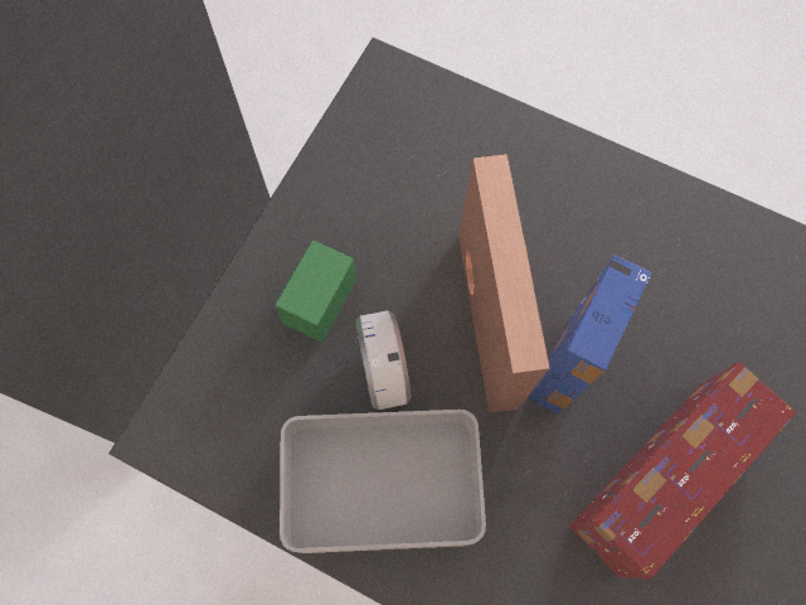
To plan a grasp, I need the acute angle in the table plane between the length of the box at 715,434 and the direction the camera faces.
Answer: 45°.
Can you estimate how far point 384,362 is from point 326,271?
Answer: 0.11 metres.
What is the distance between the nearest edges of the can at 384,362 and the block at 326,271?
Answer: 0.03 metres.
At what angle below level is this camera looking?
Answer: 71°.
